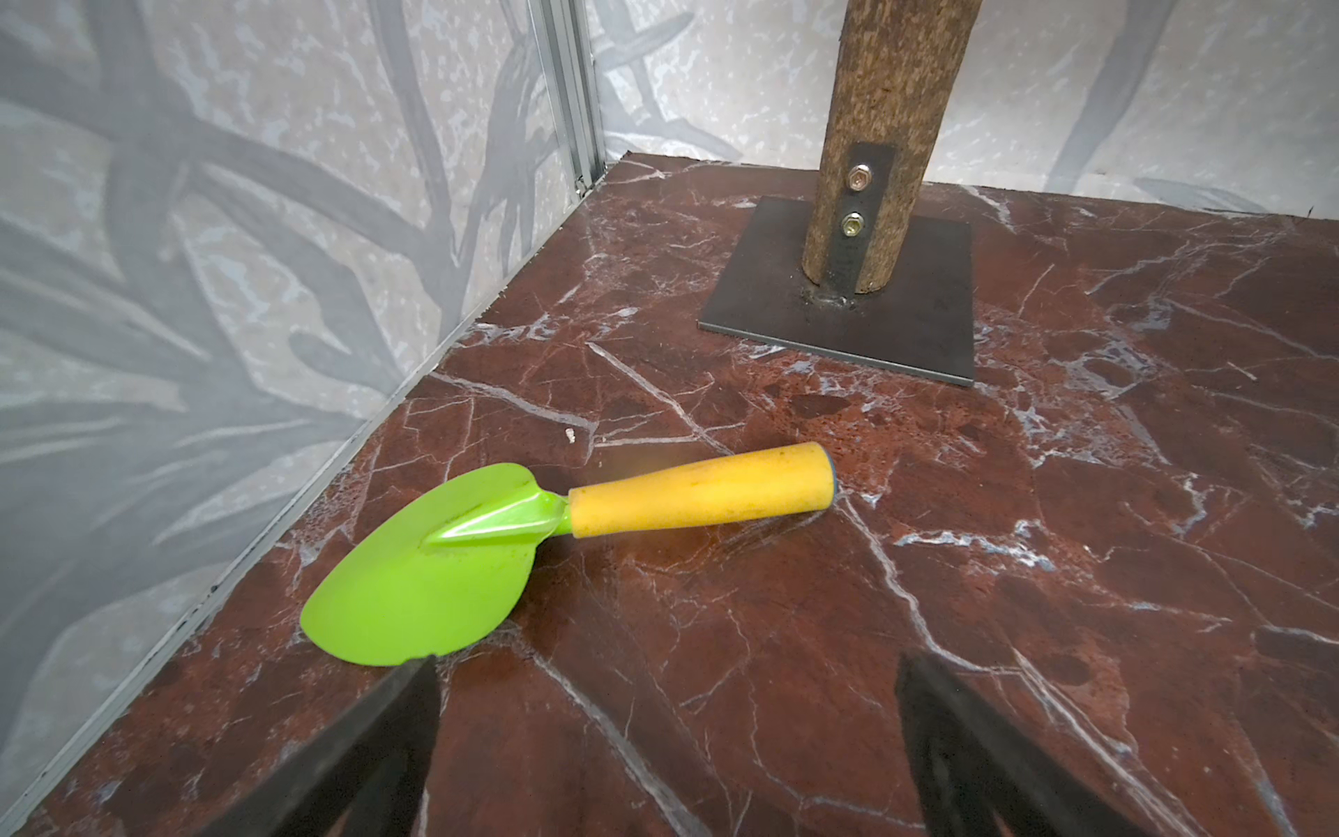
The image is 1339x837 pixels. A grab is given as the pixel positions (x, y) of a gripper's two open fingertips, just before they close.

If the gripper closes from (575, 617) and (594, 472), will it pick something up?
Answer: Yes

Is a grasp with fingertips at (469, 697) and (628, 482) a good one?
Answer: Yes

